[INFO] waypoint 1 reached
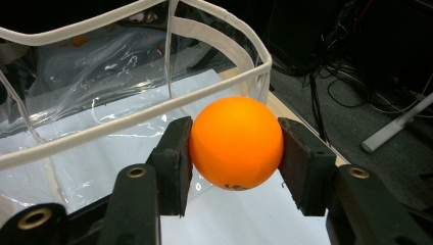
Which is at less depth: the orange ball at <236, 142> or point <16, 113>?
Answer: orange ball at <236, 142>
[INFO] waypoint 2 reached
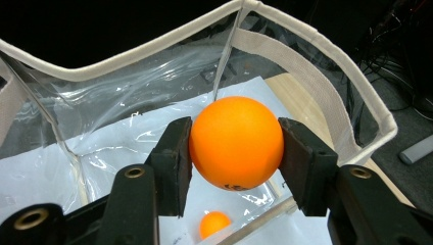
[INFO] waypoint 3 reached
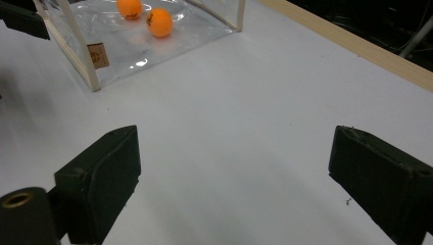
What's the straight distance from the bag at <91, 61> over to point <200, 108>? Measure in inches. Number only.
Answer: 5.2
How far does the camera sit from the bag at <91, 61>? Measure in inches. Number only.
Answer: 9.7
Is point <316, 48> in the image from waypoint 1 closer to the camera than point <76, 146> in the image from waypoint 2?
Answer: no
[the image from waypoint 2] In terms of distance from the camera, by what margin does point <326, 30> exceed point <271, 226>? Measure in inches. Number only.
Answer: 39.9
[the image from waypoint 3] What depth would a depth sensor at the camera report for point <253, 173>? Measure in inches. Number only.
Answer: 8.5
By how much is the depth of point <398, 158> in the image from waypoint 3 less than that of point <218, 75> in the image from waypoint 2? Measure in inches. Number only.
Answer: 9.4
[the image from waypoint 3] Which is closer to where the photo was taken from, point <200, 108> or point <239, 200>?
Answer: point <239, 200>
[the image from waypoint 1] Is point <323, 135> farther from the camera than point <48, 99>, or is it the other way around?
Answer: point <323, 135>
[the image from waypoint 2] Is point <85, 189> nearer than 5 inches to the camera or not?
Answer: no
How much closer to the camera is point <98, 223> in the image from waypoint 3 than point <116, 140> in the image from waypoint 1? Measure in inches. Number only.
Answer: 12.2
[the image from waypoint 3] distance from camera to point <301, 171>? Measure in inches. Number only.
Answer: 8.7
